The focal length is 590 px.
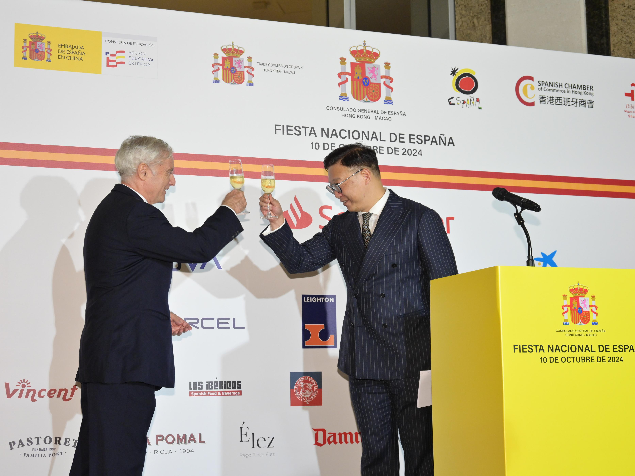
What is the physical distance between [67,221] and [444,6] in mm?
3218

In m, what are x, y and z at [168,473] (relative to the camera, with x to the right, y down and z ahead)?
(-0.75, 1.19, 2.96)

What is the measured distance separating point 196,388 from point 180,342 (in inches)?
10.0

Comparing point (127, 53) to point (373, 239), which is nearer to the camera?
point (373, 239)

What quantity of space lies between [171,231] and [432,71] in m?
2.05

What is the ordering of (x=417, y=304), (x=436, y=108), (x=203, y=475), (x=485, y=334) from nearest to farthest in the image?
(x=485, y=334)
(x=417, y=304)
(x=203, y=475)
(x=436, y=108)

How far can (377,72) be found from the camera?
11.5 feet

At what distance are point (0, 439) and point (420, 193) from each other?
2.53 metres

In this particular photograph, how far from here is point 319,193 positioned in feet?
11.0

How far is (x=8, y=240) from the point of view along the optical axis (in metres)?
2.87

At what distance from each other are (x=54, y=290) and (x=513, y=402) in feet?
7.81

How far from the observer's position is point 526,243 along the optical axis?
3640 millimetres

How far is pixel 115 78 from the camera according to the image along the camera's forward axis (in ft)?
10.2

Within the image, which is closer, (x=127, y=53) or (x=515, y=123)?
(x=127, y=53)

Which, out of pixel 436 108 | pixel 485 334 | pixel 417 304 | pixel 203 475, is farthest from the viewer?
pixel 436 108

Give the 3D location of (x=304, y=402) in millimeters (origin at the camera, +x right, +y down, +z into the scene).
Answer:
(-68, 893, 3179)

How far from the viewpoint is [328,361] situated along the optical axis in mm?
3248

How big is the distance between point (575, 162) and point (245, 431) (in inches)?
103

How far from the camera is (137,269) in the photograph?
2317 millimetres

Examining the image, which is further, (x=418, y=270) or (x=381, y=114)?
(x=381, y=114)

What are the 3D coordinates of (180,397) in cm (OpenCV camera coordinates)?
(-71, 82, 302)

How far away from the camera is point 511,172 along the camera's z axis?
12.0ft

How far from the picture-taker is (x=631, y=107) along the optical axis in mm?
3881
